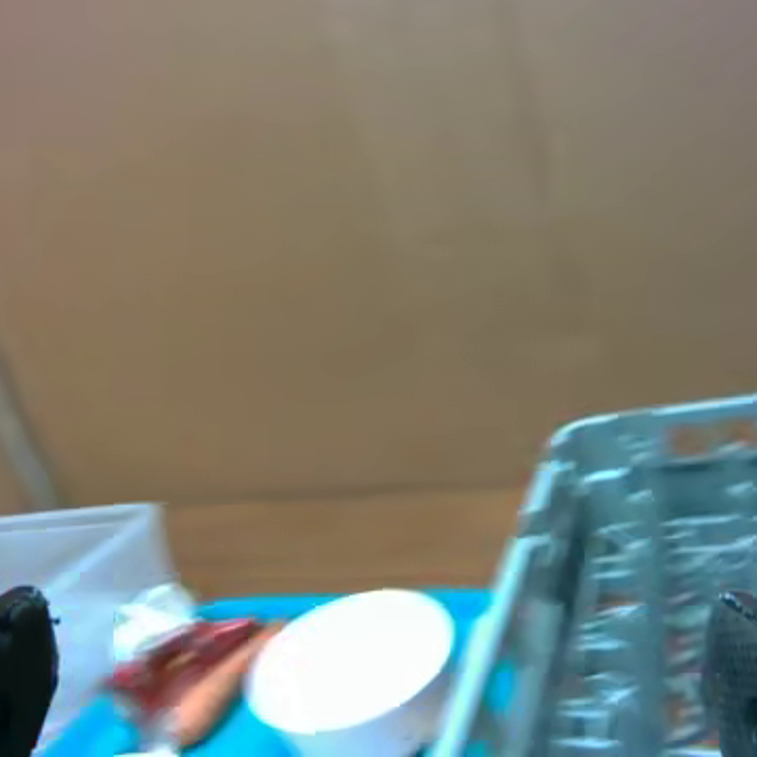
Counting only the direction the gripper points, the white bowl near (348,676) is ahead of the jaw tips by 23.9 cm.
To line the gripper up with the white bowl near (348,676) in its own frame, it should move 2.0 cm left and 27.8 cm down.
